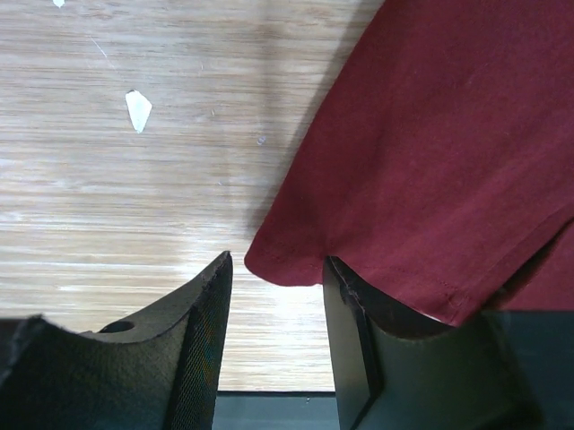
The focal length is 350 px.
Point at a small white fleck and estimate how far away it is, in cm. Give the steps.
Pixel: (137, 109)
Edge pixels: (135, 90), (144, 126)
Apparent span = sqrt((144 - 135)^2 + (126 - 90)^2) = 37 px
Actual span ≈ 1.3 cm
Distance = focal length * actual span / apparent span = 350 * 1.3 / 37 = 12.3 cm
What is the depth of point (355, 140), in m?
0.141
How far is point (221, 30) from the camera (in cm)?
11.6
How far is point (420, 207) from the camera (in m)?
0.159
